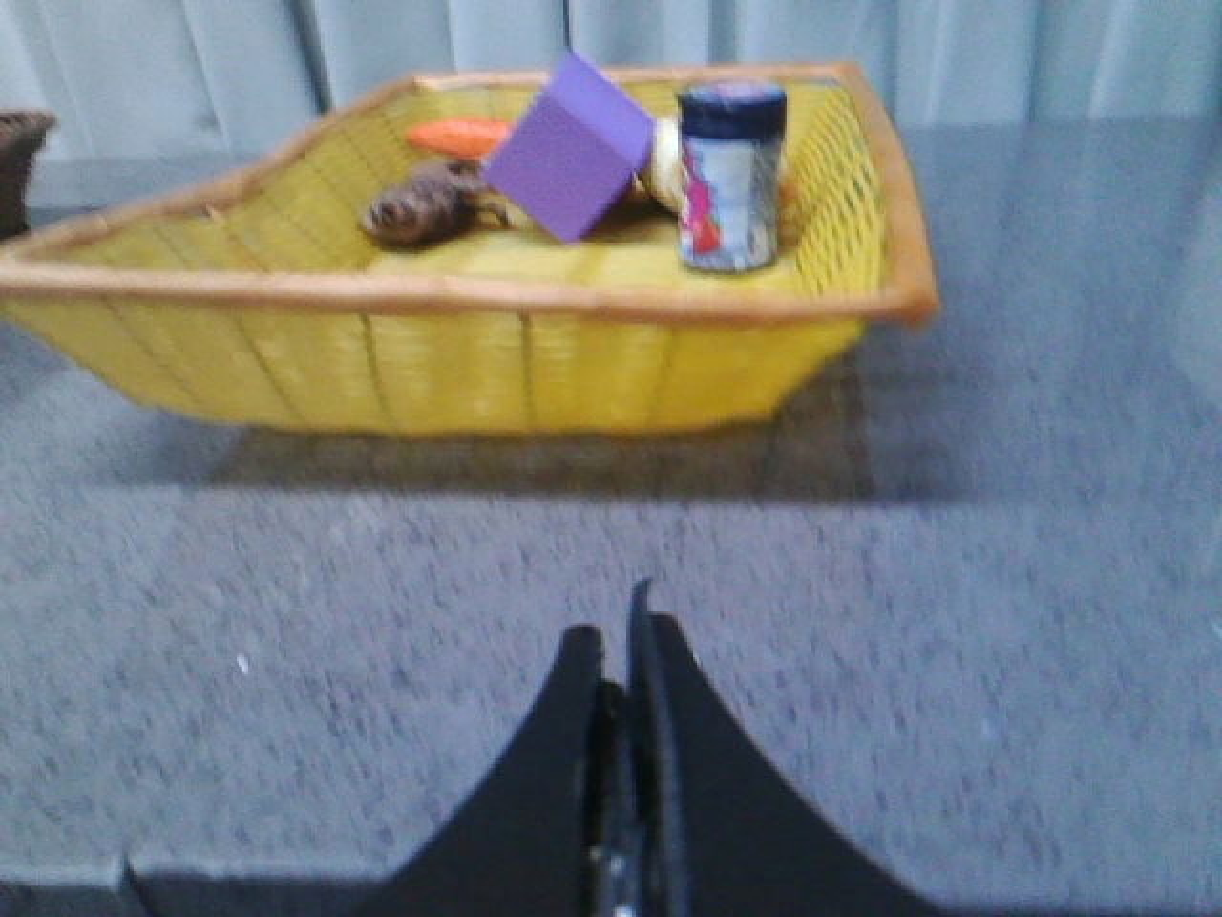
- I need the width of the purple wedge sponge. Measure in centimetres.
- I'd say 5.9cm.
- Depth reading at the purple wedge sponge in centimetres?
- Roughly 45.4cm from the viewpoint.
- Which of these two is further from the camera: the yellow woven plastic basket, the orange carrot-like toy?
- That would be the orange carrot-like toy.
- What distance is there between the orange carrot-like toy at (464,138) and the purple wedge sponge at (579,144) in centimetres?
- Close to 11.4cm.
